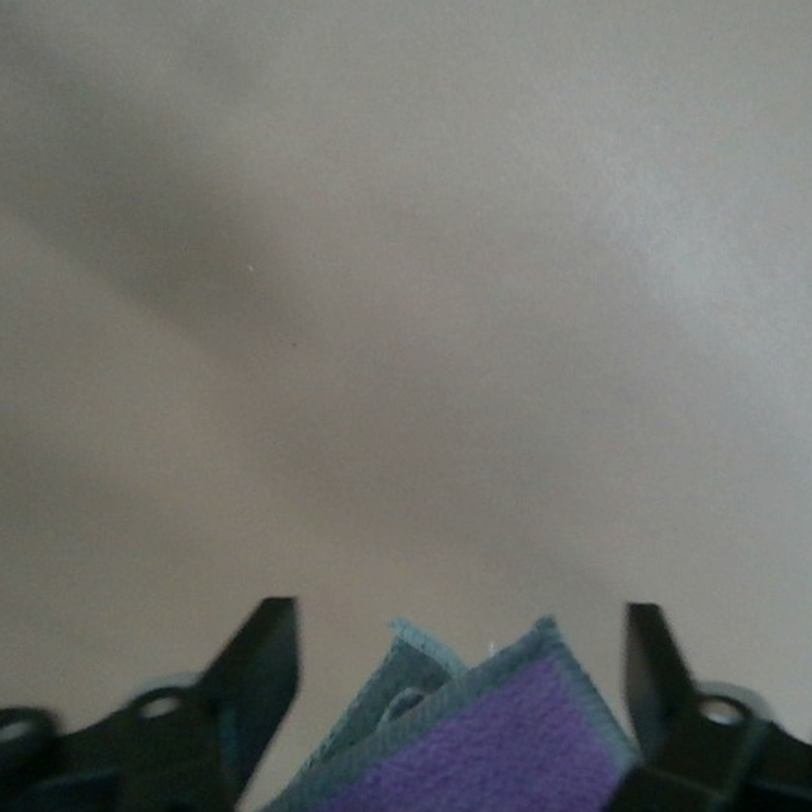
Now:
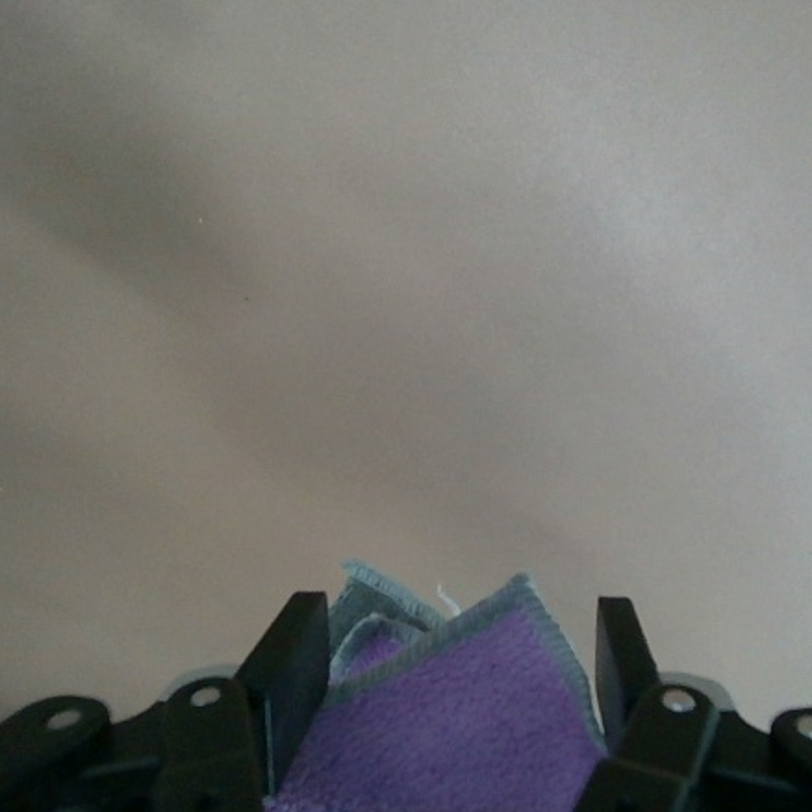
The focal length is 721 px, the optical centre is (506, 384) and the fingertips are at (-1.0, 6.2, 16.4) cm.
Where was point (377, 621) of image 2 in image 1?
[413, 696]
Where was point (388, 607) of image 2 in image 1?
[434, 672]
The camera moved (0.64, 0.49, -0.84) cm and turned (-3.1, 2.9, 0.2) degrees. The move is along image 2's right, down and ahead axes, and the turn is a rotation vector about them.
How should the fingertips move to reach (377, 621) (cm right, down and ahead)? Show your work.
Same point in image 1: (413, 696)
Lens distortion: small
With the camera's turn undone = (413, 696) rotated by (3.1, -2.9, -0.2) degrees = (379, 653)
Shift in y = 653 - 621 = 32 px
Pixels from centre = 653 - 384 = 269 px
Depth = (focal length · move down - pixels from centre · move ahead) / shift = (721 · 0.49 - 269 · (-0.84)) / 32 = (353.29 - (-225.96)) / 32 = 579.25 / 32 = 18.1 cm
Right of the camera = (x - centre x) · depth / focal length = (377 - 506) · 18.1 / 721 = -3.2 cm
Down from the camera = (y - centre y) · depth / focal length = (621 - 384) · 18.1 / 721 = 5.9 cm
From the fingertips = (right, down, depth) - fingertips = (-3.2, 5.9, 18.1) - (-1.0, 6.2, 16.4) = (-2.2, -0.3, 1.7) cm
Between the fingers? no
